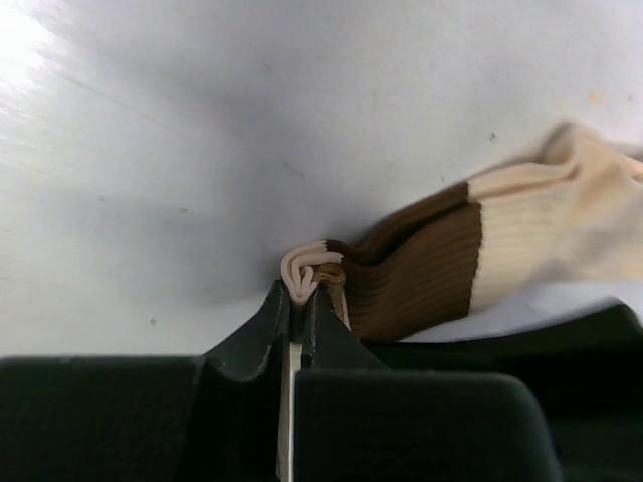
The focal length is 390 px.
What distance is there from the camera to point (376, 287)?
161mm

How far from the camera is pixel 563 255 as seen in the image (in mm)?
190

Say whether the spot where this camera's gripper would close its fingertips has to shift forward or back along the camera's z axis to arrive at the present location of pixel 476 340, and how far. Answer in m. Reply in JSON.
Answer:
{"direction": "forward", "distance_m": 0.033}

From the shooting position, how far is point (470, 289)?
17.7 cm

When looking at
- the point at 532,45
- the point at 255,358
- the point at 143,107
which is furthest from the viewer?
the point at 532,45

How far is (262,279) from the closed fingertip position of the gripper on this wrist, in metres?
0.017

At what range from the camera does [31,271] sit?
0.118m

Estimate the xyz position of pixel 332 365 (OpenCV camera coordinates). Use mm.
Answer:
(2, 23, 74)

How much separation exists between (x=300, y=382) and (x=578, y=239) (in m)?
0.194

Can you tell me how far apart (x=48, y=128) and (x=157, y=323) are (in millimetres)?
79

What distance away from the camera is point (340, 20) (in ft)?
0.332

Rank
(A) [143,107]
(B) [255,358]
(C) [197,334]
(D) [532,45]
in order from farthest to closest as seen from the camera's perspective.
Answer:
(C) [197,334]
(D) [532,45]
(A) [143,107]
(B) [255,358]

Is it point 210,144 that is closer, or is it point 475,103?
point 210,144

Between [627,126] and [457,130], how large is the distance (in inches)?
3.39

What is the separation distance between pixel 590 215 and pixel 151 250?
180 millimetres

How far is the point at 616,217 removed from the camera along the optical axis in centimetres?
17.7

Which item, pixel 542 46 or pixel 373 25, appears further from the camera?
pixel 542 46

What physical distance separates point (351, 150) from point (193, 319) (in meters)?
0.088

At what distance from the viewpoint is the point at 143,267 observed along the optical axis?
0.130 m

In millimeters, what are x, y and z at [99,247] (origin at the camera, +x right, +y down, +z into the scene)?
(-68, 1, 120)

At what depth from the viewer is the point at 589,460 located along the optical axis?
0.446 feet

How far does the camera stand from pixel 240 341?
0.087m

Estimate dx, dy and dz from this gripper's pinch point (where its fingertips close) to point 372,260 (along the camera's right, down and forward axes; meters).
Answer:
(0.027, -0.011, 0.008)

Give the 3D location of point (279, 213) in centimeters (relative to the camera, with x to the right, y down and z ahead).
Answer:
(-1.4, -1.0, 13.4)

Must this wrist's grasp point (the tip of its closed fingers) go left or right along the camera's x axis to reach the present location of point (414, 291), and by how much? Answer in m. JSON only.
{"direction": "right", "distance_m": 0.046}

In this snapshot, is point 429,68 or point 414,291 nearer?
point 429,68

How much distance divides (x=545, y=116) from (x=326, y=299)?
0.107 metres
